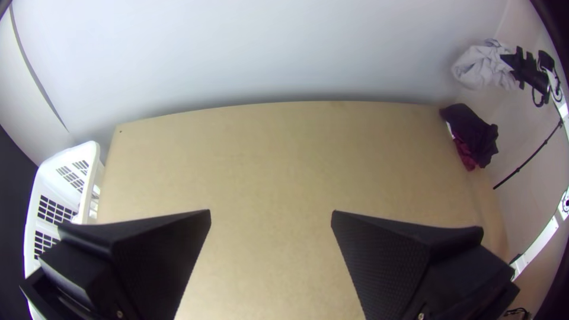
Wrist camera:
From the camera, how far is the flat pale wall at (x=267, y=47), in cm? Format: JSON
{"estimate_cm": 46.7}
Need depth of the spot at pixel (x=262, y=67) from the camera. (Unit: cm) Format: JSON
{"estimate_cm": 51.8}
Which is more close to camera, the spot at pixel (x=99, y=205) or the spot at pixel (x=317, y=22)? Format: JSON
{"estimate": "spot at pixel (x=99, y=205)"}
